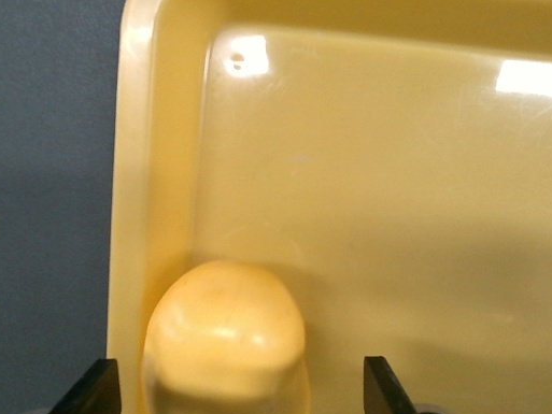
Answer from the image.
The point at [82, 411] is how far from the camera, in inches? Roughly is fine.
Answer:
About 5 in.
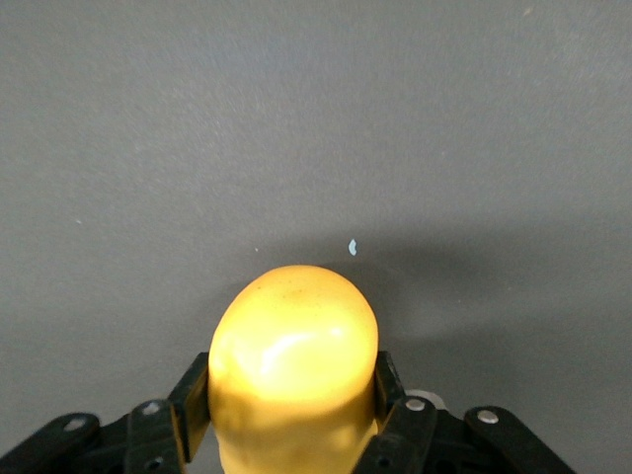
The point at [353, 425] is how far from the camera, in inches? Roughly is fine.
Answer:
About 5 in.
